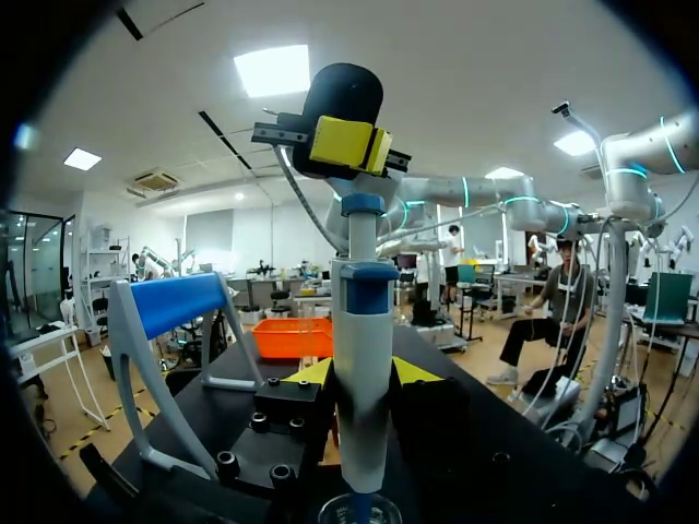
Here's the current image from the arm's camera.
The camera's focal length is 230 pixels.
please estimate depth for the spot at pixel (x=499, y=140)
I need it in cm. Roughly is fine. Leave out the unit.
235
Find the distance between the spot at pixel (x=353, y=364) and the camera. I need it in cm. Roughly is fine. Leave out the unit.
10
Estimate the camera's range to the spot at pixel (x=240, y=264). I need it in cm. Roughly is fine. Leave out the unit.
507
Tell me how far into the scene the spot at pixel (x=470, y=169) sits, measured from the camera. I need it in cm. Roughly is fine. Leave out the unit.
359
